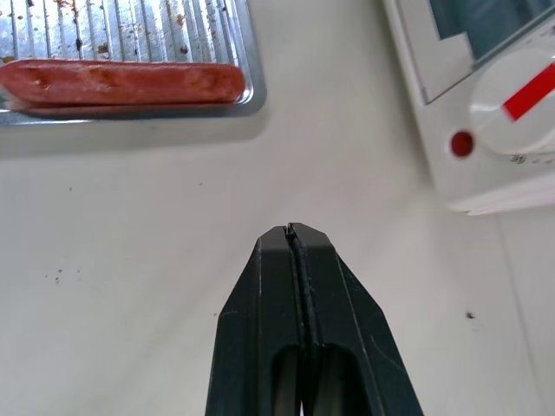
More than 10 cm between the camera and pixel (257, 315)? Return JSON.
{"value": false}
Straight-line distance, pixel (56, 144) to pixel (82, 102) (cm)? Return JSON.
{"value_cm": 2.5}
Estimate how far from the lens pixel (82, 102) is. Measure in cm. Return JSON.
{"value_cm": 17.1}
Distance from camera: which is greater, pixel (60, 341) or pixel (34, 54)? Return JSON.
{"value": "pixel (34, 54)"}
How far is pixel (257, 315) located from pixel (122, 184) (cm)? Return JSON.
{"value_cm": 14.0}
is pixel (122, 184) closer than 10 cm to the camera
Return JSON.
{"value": false}
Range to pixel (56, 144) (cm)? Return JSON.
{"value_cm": 17.0}
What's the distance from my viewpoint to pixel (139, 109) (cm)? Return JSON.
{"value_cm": 18.6}
